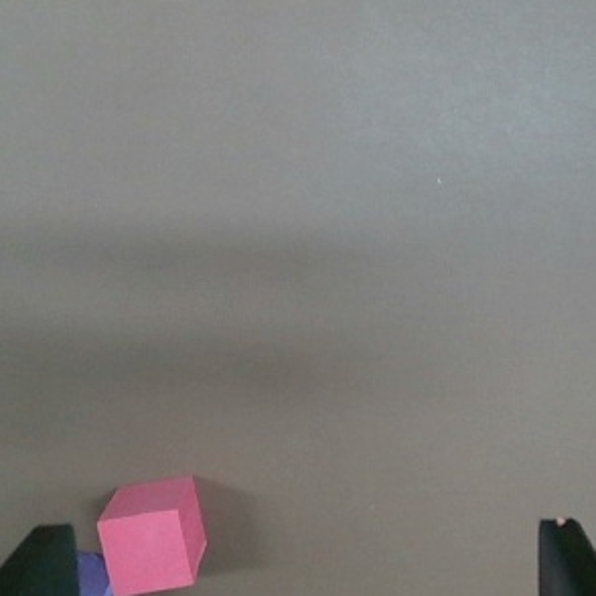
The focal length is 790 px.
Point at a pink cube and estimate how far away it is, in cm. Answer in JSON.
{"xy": [151, 522], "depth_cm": 55.1}
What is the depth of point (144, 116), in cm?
57.8
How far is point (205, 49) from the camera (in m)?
0.573
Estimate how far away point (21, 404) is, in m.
0.604
